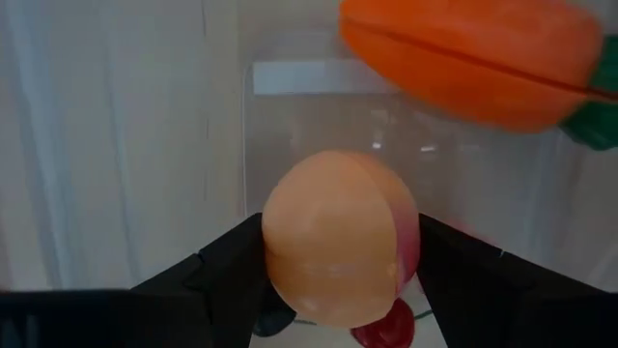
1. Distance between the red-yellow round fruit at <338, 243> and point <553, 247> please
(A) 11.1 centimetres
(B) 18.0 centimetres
(A)
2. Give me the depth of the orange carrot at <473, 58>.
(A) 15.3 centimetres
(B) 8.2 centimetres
(B)
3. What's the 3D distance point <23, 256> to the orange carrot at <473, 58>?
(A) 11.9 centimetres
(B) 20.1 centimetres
(B)
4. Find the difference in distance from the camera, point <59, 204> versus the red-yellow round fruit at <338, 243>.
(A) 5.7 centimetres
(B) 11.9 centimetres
(A)
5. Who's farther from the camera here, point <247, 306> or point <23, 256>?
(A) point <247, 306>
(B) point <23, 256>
(B)
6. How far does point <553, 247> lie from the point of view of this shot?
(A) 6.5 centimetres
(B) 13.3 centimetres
(B)
